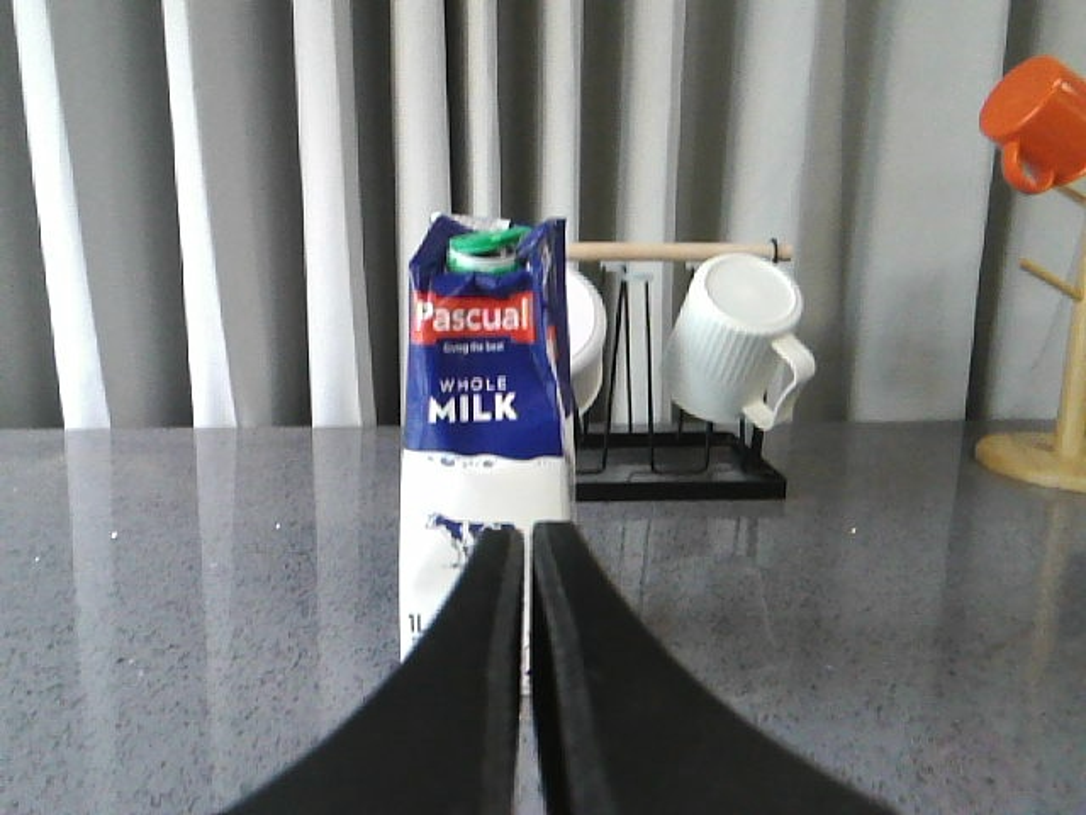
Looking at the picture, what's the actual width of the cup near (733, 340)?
The cup near (733, 340): about 10.0 centimetres.

